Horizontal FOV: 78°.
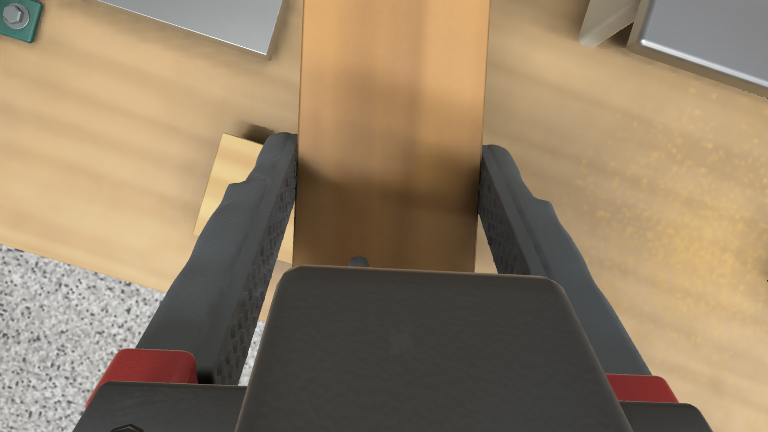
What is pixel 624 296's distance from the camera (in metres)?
0.36

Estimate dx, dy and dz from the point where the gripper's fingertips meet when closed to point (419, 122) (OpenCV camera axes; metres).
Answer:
(0.010, -0.011, -0.015)

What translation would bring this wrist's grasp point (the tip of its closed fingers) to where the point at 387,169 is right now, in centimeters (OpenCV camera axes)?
(0.0, 0.5, -1.5)

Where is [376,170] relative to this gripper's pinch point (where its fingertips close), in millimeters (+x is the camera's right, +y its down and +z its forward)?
(-4, 5, -15)

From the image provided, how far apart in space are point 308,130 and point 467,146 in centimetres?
5.1

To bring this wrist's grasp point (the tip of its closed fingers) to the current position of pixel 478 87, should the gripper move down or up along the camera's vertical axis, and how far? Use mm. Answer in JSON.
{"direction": "up", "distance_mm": 22}

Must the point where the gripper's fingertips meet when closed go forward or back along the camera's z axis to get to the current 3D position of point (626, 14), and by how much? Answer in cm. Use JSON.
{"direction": "forward", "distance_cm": 7.2}

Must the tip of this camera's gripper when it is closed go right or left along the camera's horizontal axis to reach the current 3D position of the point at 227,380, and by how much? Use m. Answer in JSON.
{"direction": "left", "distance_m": 0.029}

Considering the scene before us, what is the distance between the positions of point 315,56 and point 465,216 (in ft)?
0.23

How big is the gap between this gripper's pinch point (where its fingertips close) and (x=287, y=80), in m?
0.21

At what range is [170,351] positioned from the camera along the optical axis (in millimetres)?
76

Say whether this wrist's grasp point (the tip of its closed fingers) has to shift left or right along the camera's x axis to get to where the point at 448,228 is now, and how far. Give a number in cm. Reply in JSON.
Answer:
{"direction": "right", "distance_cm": 2.0}

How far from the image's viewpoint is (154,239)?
34.6cm

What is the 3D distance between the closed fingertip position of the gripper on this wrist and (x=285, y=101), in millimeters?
202

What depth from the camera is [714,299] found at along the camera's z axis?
36.4 cm

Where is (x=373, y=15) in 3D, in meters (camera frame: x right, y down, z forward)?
(-0.003, -0.064, 0.150)

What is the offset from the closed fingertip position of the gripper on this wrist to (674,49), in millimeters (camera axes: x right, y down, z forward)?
(116, -48, 23)

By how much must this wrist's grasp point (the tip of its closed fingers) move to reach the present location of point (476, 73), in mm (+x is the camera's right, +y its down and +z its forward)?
(28, -26, -15)

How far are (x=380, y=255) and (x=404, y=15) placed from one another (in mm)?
77

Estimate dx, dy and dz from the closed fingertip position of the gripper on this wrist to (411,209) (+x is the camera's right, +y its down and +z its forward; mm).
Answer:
(8, 17, -14)
